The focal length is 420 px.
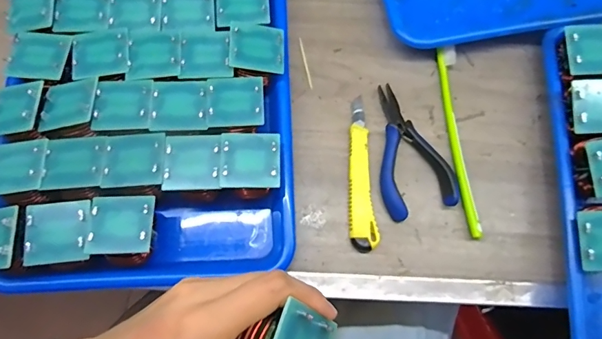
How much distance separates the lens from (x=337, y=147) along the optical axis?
387 millimetres

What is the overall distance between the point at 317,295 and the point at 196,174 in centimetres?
16.7

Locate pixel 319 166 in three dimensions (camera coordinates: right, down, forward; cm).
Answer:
(1.7, -0.3, 38.1)

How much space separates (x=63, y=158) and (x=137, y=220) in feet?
0.271

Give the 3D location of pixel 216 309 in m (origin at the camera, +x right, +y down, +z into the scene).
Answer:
(-0.037, 0.062, 0.185)

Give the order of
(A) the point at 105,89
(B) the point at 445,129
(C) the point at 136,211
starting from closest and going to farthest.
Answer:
1. (C) the point at 136,211
2. (A) the point at 105,89
3. (B) the point at 445,129

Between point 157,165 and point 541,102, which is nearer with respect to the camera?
point 157,165

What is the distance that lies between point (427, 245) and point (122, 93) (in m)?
0.291

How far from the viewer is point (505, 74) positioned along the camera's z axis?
0.415 metres

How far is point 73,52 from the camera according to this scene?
0.361 m

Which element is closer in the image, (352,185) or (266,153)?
(266,153)

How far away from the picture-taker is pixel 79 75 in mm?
358

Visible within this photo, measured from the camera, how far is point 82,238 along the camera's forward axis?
310 millimetres

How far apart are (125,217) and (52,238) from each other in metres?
0.055

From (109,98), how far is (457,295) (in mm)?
333

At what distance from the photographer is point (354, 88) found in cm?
40.7

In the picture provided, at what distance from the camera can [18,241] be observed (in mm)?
310

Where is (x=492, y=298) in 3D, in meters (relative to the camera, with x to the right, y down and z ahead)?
(0.159, 0.106, 0.347)

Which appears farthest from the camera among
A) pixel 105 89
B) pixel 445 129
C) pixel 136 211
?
pixel 445 129

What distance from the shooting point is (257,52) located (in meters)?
0.363

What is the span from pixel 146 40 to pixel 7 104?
126mm

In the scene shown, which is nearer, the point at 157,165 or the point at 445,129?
the point at 157,165

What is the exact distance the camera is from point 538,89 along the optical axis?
409 millimetres
